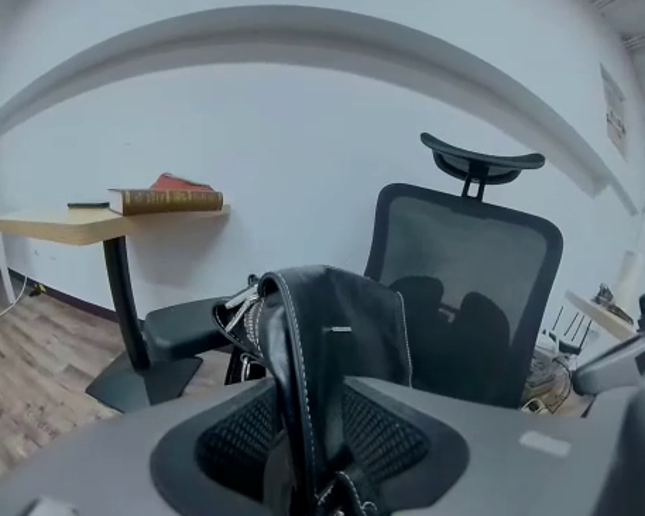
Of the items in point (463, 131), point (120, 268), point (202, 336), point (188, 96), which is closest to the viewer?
point (202, 336)

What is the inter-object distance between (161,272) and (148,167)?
1.530 feet

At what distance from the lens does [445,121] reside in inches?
28.29

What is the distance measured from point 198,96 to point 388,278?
3.102ft

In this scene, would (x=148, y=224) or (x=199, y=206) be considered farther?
(x=199, y=206)

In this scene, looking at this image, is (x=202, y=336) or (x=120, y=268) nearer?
(x=202, y=336)

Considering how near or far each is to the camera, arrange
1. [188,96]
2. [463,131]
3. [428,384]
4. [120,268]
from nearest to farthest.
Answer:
[428,384]
[120,268]
[188,96]
[463,131]

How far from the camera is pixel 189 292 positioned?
83.8cm

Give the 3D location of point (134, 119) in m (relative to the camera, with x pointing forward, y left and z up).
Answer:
(0.644, 0.785, 0.629)

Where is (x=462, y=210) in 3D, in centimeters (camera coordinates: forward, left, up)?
(55.3, -39.6, 14.0)

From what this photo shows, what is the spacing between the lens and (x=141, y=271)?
2.635 ft

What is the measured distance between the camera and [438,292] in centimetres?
45.3

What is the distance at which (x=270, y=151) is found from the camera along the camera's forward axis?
28.46 inches

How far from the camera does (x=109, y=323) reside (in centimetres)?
87.5

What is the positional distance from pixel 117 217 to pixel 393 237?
611 millimetres

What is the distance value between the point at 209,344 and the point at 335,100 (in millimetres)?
847

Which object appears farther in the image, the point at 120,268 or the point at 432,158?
the point at 432,158

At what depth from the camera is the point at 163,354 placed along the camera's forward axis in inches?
5.85

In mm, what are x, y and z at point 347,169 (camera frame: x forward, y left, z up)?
(750, -93, 319)

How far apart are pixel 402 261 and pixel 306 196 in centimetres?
42.1

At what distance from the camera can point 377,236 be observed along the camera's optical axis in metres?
0.571

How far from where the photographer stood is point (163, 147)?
688mm

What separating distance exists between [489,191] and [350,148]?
61.7 centimetres
